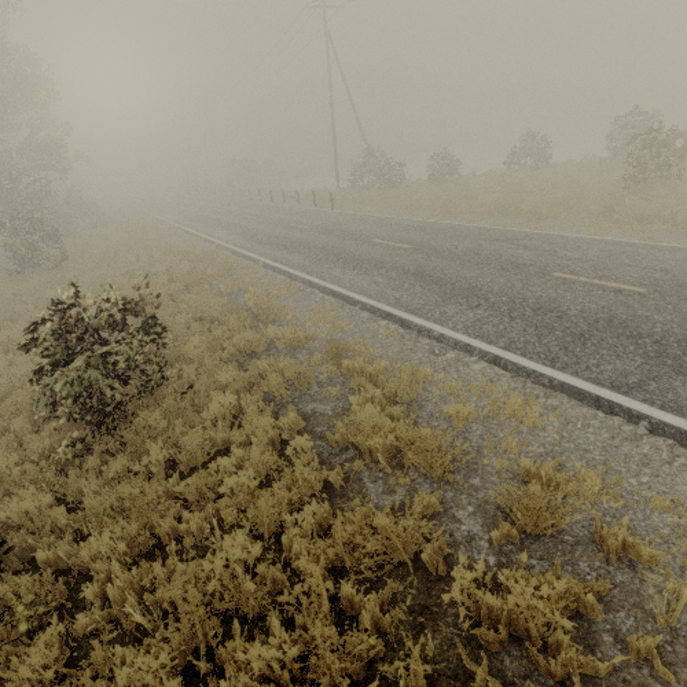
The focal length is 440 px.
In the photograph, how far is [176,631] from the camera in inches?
163

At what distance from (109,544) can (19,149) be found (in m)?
31.1

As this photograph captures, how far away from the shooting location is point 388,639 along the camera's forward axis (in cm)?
399

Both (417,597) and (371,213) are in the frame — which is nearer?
(417,597)

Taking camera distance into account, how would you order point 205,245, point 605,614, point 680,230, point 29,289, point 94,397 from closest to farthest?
point 605,614 → point 94,397 → point 680,230 → point 29,289 → point 205,245

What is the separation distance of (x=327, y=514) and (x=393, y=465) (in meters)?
1.13

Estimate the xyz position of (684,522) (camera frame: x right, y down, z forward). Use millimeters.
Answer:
(3367, 1780, 4572)

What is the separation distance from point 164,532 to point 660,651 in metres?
4.88

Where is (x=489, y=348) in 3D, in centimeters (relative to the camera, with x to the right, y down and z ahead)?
(258, 9, 804)

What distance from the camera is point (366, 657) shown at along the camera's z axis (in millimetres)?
3856

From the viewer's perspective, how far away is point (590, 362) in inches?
281

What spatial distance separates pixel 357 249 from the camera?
51.4 feet

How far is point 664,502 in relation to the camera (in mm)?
4688

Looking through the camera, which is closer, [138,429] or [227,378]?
[138,429]

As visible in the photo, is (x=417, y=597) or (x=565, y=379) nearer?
(x=417, y=597)

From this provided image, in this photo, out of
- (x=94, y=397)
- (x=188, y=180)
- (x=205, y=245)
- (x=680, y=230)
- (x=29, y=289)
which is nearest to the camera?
(x=94, y=397)

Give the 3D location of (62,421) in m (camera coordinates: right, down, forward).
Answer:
(-4.45, 1.23, 6.65)

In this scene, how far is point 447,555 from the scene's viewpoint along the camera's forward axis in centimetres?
454

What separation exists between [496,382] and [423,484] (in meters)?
2.58

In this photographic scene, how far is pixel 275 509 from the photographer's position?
504cm
